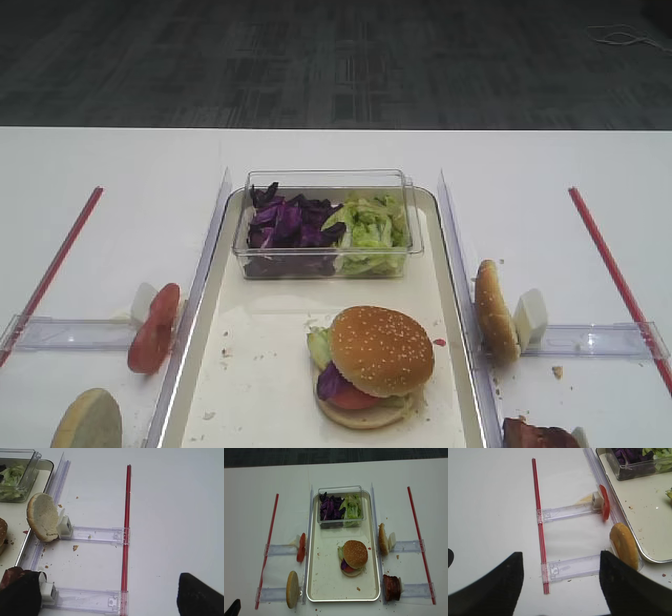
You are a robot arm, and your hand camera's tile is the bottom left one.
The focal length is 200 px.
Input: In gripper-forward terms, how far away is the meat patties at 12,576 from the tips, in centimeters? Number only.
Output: 14.2
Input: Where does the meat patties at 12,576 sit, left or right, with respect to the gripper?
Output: left
